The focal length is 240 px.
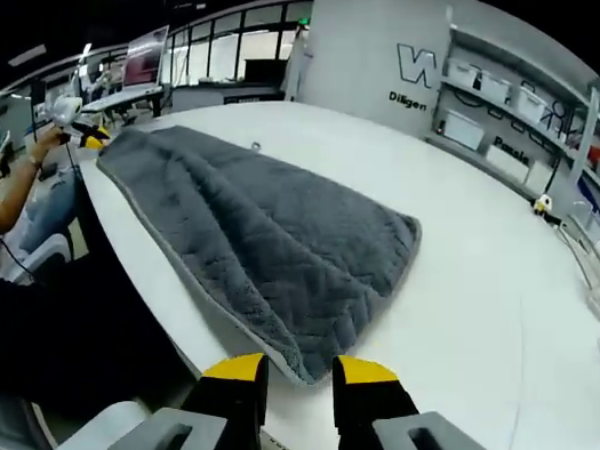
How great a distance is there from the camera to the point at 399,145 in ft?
2.562

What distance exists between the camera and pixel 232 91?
2.255 m

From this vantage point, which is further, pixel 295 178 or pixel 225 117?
pixel 225 117

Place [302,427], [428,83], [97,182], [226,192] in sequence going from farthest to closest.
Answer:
[428,83], [97,182], [226,192], [302,427]

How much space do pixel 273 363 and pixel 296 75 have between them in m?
2.976

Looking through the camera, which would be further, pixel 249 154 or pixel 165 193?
pixel 249 154

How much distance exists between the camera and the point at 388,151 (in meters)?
0.662

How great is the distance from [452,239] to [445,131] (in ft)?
7.032

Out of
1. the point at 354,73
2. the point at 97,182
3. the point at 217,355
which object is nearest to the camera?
the point at 217,355

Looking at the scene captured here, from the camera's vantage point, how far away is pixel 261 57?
11.744 feet

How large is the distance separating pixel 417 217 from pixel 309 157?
0.815 ft

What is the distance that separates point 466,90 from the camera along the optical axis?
1.484m

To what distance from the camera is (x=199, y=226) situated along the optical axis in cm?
23.9

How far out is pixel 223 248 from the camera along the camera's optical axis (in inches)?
8.33

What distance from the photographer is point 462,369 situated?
14.6 centimetres

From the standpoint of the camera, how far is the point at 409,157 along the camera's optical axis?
2.186 ft

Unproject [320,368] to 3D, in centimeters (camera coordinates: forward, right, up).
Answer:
(14.0, 1.4, -9.5)

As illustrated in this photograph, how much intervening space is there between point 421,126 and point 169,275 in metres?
2.836

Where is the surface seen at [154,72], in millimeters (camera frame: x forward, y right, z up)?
(605, -494, 549)

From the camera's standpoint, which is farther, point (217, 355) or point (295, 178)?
point (295, 178)

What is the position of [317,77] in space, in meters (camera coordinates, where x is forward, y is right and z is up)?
(2.622, 0.223, 1.866)

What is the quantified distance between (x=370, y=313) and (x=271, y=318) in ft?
0.257

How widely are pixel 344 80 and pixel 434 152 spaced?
2.216 m
